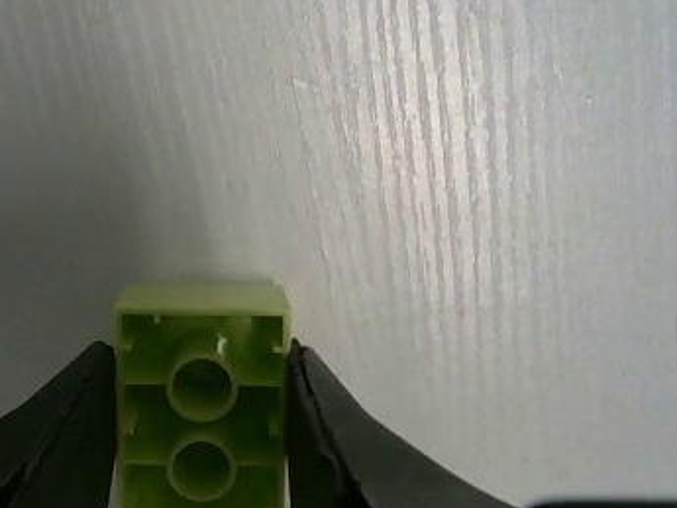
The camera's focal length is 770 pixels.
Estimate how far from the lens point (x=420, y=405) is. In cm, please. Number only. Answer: 16.8
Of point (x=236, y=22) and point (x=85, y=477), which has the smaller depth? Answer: point (x=85, y=477)
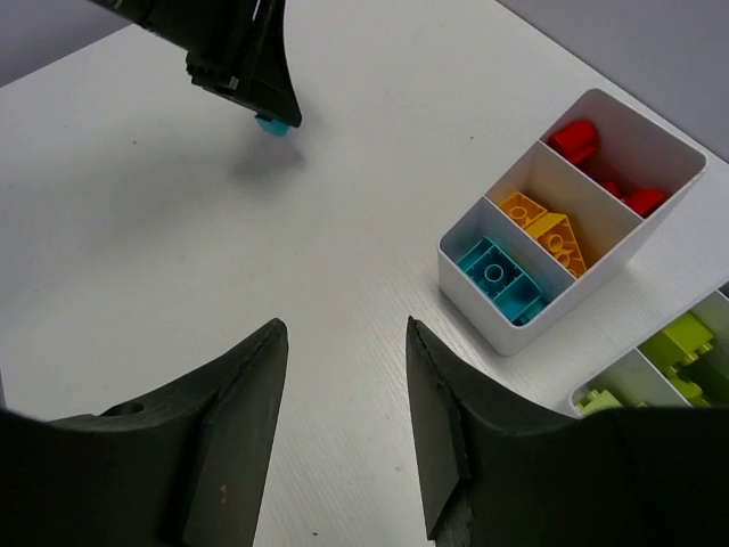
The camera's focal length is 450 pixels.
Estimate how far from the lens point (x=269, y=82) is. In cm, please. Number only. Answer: 39.5
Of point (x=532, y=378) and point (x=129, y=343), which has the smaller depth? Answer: point (x=532, y=378)
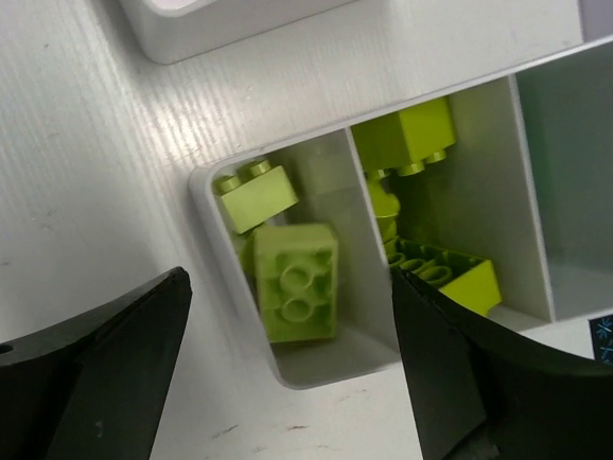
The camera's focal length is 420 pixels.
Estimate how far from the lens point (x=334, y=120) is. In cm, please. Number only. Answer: 23.3
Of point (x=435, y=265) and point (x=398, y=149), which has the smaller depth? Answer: point (x=398, y=149)
